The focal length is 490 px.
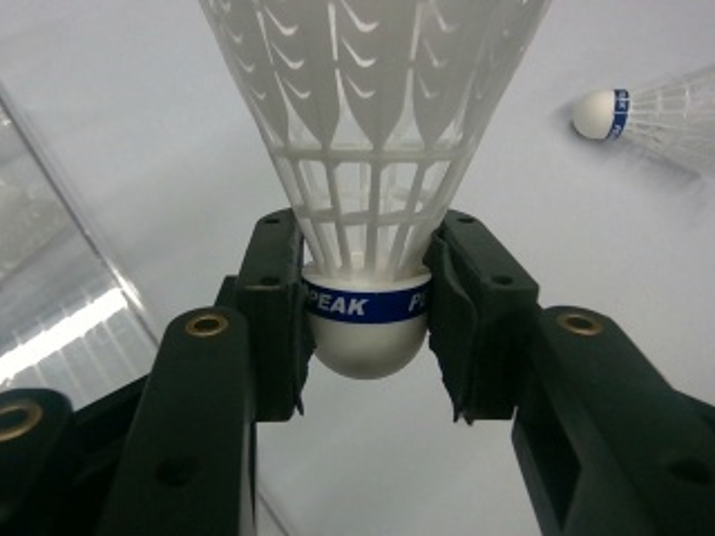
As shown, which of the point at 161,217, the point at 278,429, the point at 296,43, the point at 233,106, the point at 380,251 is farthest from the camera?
the point at 233,106

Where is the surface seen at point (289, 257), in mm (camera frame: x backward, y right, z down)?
(-90, -13, -2)

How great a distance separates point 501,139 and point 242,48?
8.86 inches

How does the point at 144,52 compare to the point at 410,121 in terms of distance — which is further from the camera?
the point at 144,52

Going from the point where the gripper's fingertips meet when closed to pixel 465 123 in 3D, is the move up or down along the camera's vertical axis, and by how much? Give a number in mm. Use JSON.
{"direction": "up", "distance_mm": 24}

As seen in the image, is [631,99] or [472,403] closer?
[472,403]

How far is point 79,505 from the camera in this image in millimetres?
60

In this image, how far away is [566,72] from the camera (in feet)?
0.97

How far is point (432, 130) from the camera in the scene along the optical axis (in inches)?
2.89

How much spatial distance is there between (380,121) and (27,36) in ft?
0.87

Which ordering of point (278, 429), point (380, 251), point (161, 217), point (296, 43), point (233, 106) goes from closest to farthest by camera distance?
point (296, 43)
point (380, 251)
point (278, 429)
point (161, 217)
point (233, 106)

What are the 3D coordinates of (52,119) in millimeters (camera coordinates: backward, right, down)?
(-228, -150, -73)

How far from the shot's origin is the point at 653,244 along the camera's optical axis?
26.3 cm

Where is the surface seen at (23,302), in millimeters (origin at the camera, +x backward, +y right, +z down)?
(-197, -142, 15)

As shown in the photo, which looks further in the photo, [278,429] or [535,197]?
[535,197]

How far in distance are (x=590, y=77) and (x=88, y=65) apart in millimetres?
284

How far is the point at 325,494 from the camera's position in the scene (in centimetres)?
19.3

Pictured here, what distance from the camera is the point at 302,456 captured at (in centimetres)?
19.7

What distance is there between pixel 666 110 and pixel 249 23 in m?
0.26

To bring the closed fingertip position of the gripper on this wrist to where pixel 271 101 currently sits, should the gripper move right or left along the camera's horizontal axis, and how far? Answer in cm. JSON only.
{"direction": "left", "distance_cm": 1.7}

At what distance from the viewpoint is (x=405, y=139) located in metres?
0.07

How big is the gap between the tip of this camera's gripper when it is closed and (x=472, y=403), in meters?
0.04

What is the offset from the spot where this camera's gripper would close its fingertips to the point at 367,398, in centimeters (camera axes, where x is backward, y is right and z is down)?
(-9.7, 0.0, 5.4)

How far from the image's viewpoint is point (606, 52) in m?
0.31

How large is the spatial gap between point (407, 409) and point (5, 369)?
0.547 feet

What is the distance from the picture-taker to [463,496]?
20.2 cm
